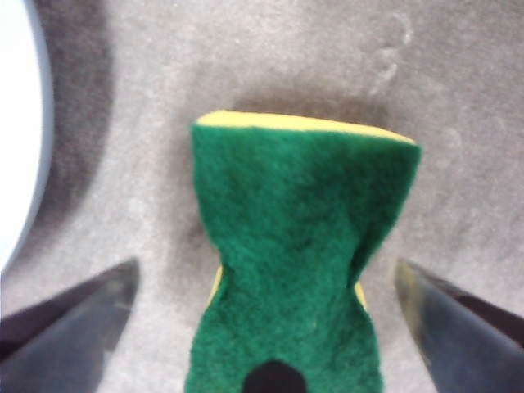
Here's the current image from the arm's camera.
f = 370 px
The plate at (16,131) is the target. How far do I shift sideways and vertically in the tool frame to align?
8.9 cm to the left / 4.6 cm up
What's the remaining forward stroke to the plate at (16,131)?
1.5 cm
